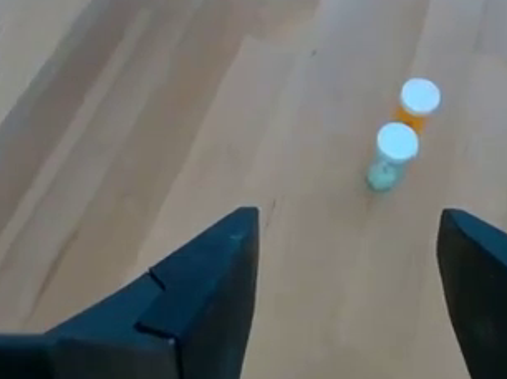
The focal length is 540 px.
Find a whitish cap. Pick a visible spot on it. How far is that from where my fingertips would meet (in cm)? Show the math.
Where the fingertips would meet: at (350, 239), depth: about 11.0 cm
Whitish cap: at (398, 138), depth: about 35.2 cm
Forward = object depth - fingertip depth = 35.2 - 11.0 = 24.2 cm
Right of the fingertips: about 5.4 cm
Down from the fingertips: about -2.4 cm
Straight-line distance = sqrt(forward^2 + right^2 + down^2) = sqrt(24.2^2 + 5.4^2 + (-2.4)^2) = 24.9 cm
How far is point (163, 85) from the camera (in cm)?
43.0
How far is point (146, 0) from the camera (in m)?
0.468
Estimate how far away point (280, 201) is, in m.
0.392
